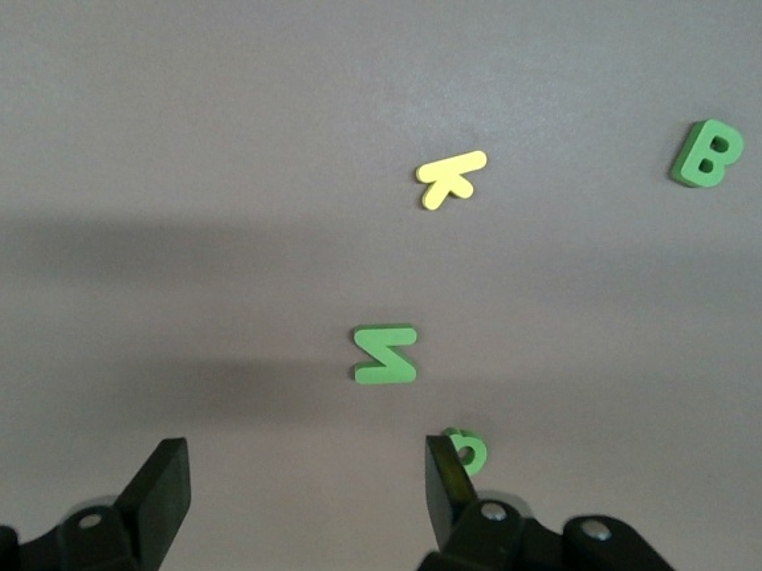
Question: How far away along the pointing direction is the green zigzag letter at (378, 341) from the gripper fingertips? Tell me briefly.
Answer: About 10 cm along the axis.

Question: What's the horizontal offset of the green zigzag letter at (378, 341) from the tool tip in this view? Answer in a sentence.
Answer: It's 3 cm right.

